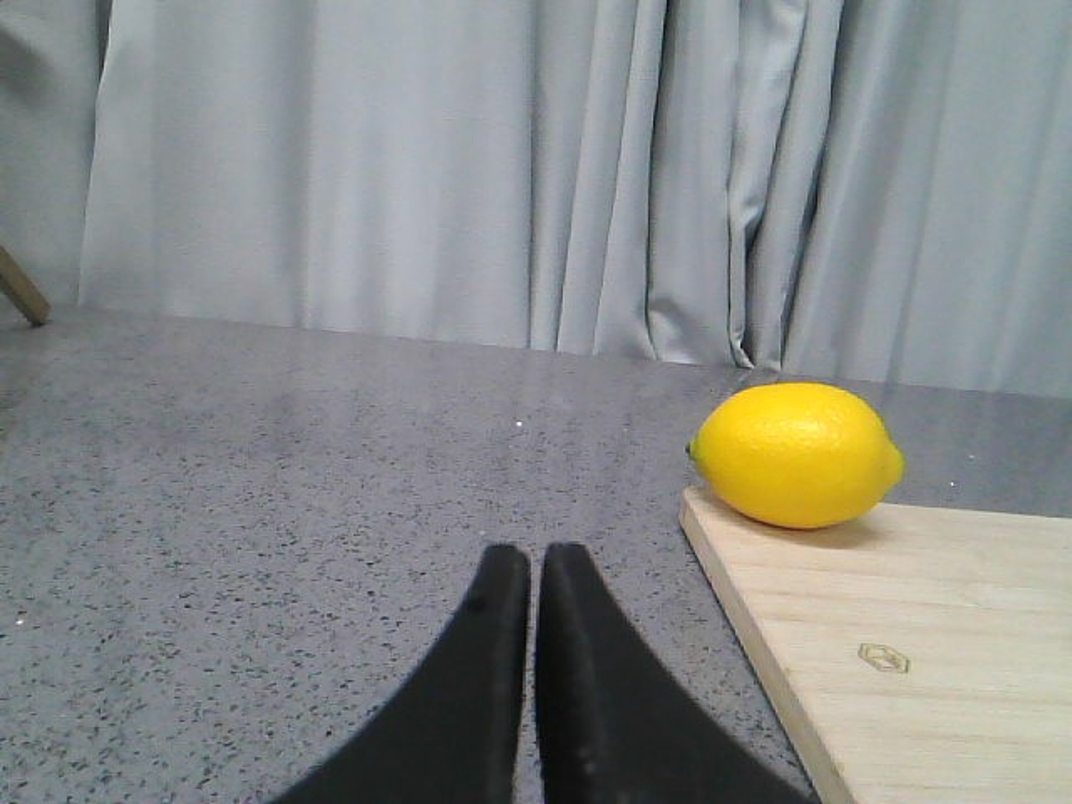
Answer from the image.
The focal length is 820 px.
How wide do my fingers need to spread to hold the lemon? Answer in mm. Roughly is fine.
Answer:
74mm or so.
